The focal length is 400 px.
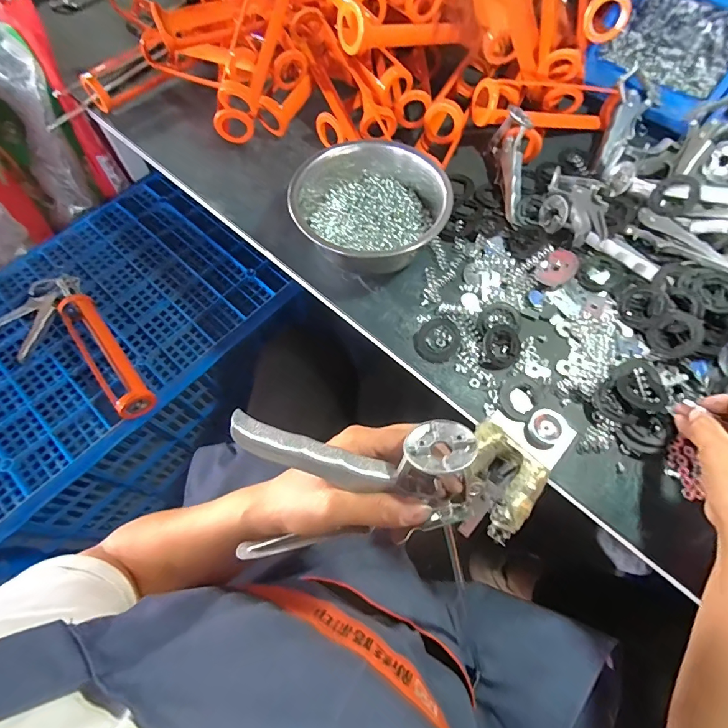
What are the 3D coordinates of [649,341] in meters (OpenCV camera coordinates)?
(0.315, -0.024, 0.442)

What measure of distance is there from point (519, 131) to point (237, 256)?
0.516m

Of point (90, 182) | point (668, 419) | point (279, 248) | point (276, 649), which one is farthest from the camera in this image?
point (90, 182)

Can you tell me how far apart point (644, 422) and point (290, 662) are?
1.285 ft

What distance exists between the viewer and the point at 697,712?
11.07 inches

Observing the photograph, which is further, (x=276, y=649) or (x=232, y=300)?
(x=232, y=300)

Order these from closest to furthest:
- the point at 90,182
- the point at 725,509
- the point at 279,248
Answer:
the point at 725,509 → the point at 279,248 → the point at 90,182

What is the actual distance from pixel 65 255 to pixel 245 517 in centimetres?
78.9

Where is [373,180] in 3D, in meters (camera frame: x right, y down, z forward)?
(0.012, -0.245, 0.537)

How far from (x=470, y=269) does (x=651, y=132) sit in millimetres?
389

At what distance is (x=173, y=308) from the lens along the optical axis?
28.49 inches

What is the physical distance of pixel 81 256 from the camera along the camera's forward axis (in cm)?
79.1

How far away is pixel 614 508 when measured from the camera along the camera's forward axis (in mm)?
383

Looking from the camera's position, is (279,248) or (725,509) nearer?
(725,509)

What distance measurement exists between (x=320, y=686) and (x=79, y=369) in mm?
653

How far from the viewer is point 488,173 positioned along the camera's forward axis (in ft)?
1.925

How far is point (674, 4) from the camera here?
1.930ft

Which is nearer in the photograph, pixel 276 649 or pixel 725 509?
pixel 276 649

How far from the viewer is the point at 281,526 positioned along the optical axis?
0.888 ft

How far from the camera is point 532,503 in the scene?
360 millimetres

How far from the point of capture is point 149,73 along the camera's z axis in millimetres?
690

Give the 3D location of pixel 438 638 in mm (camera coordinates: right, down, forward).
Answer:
(70, 258, 377)

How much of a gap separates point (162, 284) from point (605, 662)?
844mm
